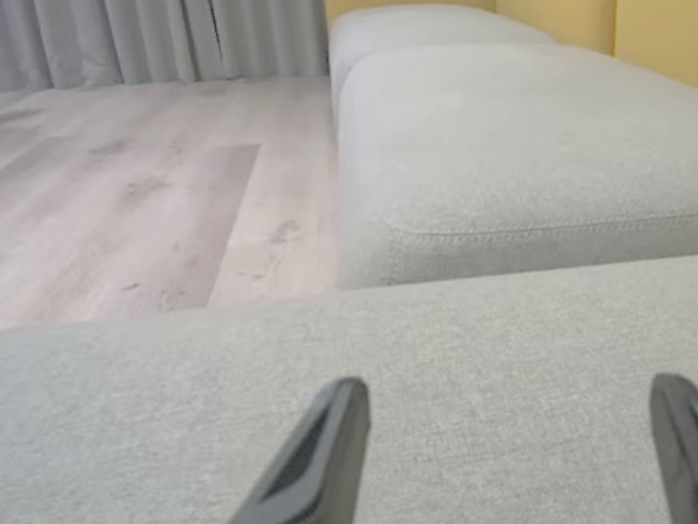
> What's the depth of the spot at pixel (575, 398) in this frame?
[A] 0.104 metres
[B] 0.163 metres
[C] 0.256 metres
[C] 0.256 metres
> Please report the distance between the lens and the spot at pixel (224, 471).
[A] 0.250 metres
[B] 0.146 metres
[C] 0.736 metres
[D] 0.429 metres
[A] 0.250 metres
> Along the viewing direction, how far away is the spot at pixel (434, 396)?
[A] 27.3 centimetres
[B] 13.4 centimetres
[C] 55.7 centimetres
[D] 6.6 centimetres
[A] 27.3 centimetres
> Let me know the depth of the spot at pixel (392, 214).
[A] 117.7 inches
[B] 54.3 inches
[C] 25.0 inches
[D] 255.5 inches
[C] 25.0 inches
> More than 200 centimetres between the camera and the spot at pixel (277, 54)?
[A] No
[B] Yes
[B] Yes
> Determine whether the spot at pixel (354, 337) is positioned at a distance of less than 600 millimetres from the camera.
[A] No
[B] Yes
[B] Yes
